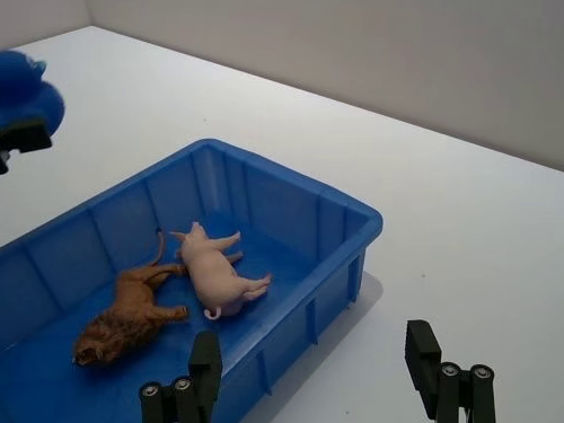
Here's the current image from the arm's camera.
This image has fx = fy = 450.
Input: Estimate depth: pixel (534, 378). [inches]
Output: 11
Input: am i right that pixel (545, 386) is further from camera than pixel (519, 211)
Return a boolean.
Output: False
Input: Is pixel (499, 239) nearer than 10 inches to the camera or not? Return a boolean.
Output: False
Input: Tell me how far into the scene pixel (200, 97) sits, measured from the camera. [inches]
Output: 24
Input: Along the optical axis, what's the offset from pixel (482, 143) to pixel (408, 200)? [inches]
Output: -3
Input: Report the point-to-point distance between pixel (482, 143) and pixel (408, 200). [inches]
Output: 6
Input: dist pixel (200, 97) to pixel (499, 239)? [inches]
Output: 16
